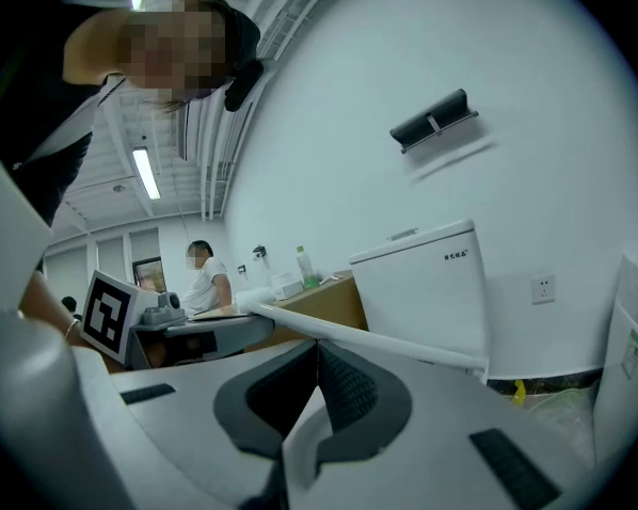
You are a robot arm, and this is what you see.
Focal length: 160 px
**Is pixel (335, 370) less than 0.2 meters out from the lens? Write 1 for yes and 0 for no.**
1

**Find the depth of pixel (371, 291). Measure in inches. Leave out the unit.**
18.0

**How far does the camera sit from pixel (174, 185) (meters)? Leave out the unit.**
2.248

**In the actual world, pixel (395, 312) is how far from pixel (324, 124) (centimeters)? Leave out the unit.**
98.1

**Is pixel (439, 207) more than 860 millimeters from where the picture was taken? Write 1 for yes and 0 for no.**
0

